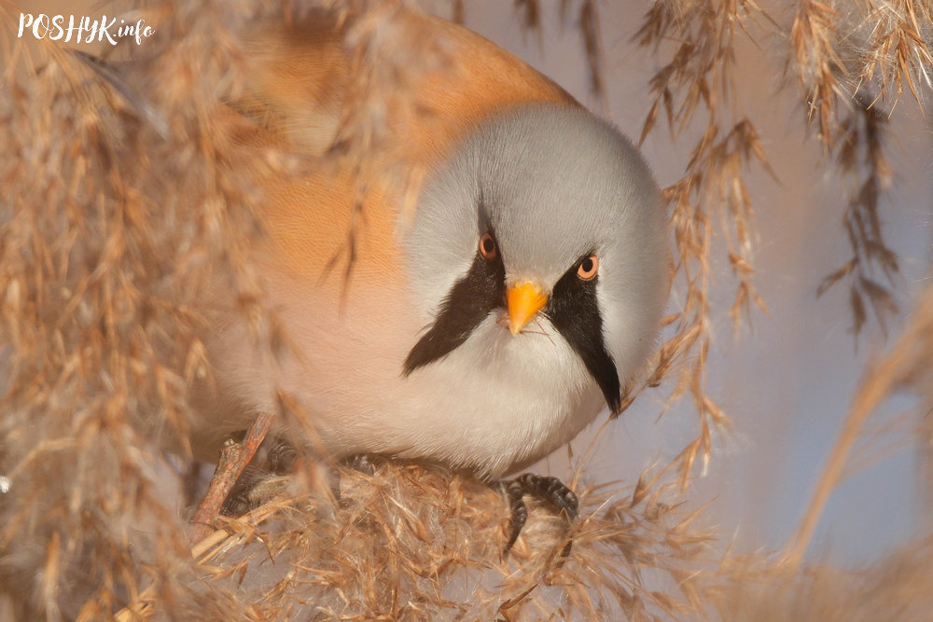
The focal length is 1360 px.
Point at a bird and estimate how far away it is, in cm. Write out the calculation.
Location: (446, 267)
Edges: (248, 47), (595, 412)
Apparent size = sqrt((595 - 248)^2 + (412 - 47)^2) = 504 px
Actual size ≈ 5.2 cm
Depth = focal length * actual size / apparent size = 1360 * 5.2 / 504 = 14.0 cm
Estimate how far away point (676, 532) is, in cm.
14.2
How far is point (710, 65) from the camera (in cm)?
14.7
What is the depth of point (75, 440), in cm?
11.4
